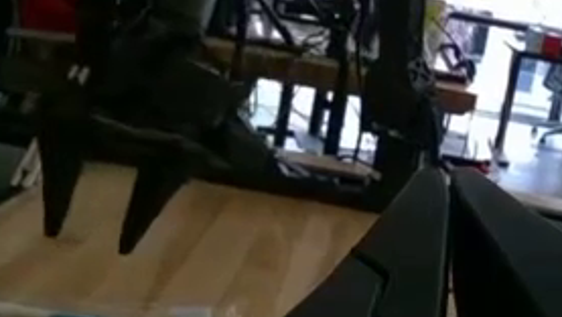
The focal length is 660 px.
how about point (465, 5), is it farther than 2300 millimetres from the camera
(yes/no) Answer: yes
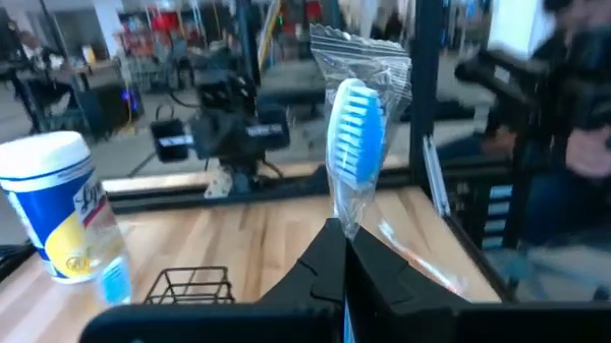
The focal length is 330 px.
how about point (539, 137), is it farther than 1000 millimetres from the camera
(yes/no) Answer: no
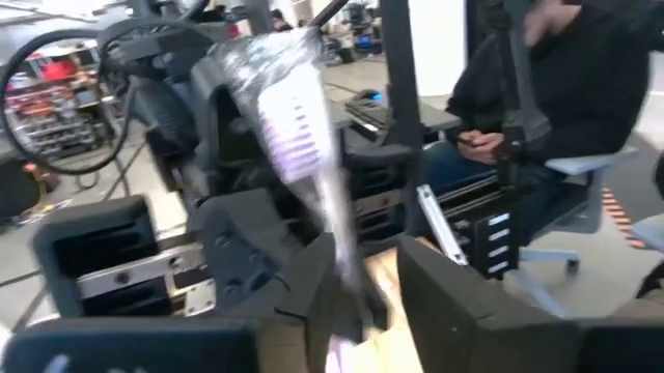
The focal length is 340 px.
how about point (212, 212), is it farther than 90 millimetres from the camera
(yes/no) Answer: yes
